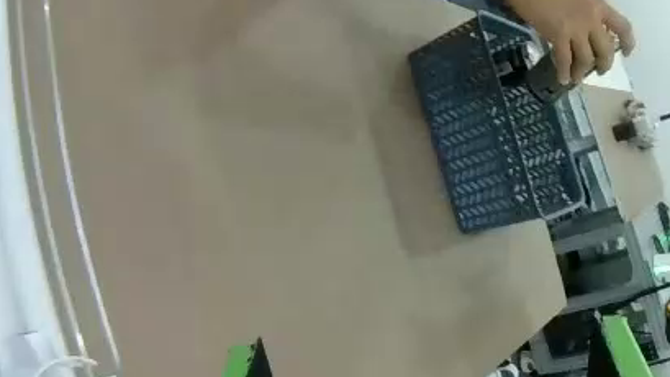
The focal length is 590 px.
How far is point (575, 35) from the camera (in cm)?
62.9
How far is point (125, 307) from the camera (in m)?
0.39
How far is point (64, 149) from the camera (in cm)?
37.5
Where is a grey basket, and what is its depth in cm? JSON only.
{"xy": [508, 169], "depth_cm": 77.3}
